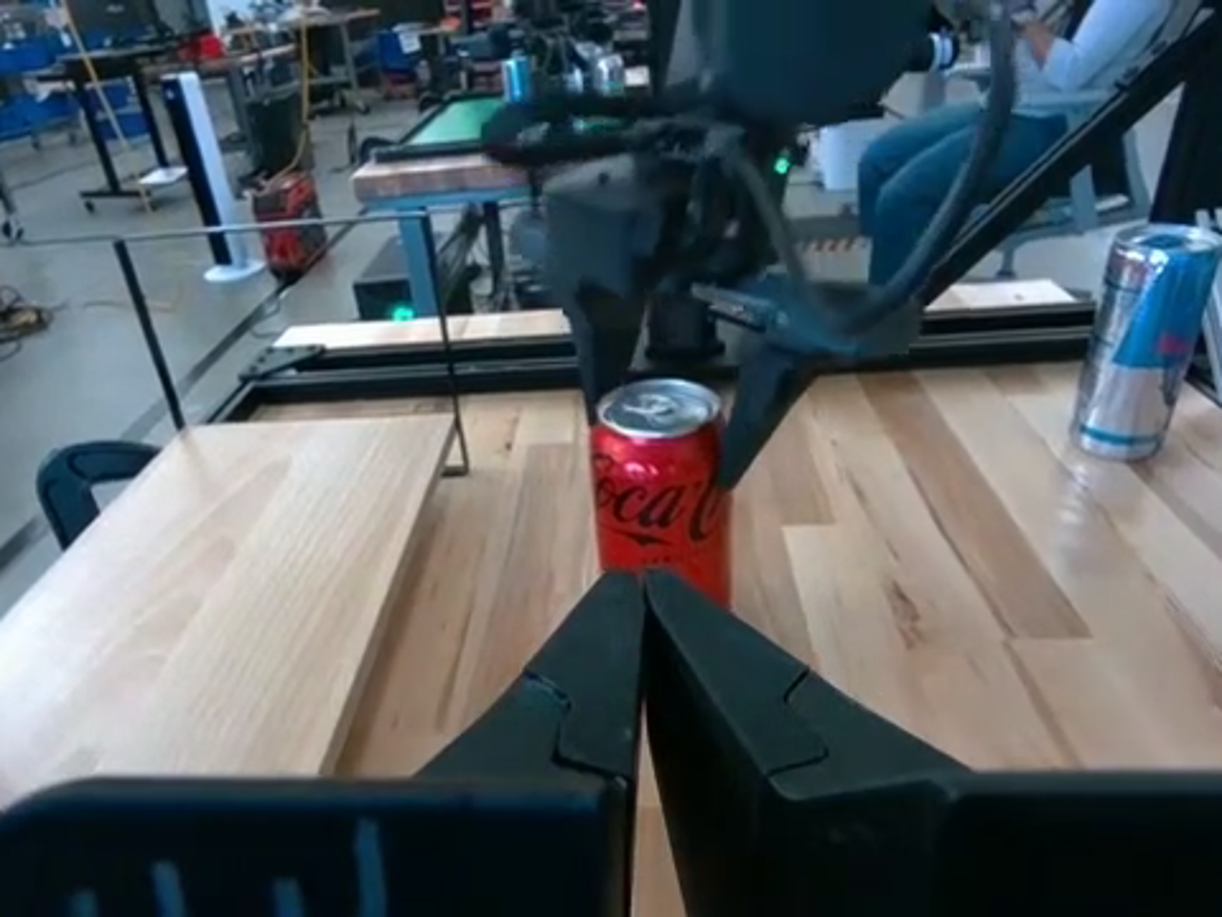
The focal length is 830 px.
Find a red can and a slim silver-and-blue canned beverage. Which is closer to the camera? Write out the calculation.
Red can: at (655, 434), depth ≈ 35.3 cm
Slim silver-and-blue canned beverage: at (1164, 263), depth ≈ 45.1 cm
Comparison: 35.3 < 45.1
Answer: red can
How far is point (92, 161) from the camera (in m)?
5.033
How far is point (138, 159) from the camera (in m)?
4.856
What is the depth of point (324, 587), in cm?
41.2
